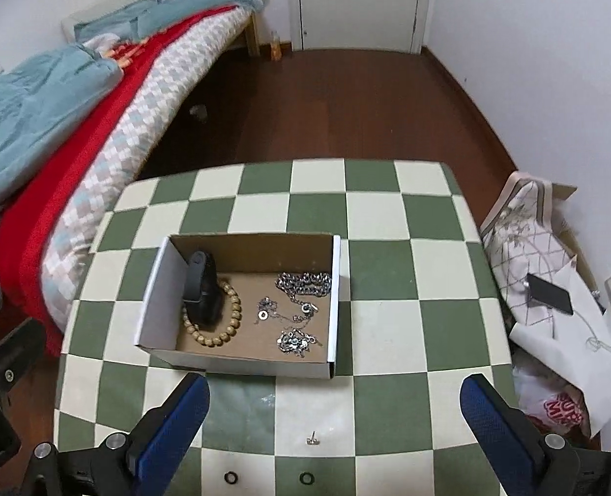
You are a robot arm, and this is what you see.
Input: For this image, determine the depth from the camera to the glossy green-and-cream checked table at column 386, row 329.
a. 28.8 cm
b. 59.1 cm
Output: a.
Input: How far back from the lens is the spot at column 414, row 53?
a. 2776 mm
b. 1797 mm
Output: b.
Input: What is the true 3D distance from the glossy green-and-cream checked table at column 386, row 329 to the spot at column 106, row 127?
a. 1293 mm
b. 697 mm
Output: b.
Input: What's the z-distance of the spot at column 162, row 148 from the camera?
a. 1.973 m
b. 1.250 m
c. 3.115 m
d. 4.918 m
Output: b.
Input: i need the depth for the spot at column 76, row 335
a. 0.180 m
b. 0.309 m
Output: b.
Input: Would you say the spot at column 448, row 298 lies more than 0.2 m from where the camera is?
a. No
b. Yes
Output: b.
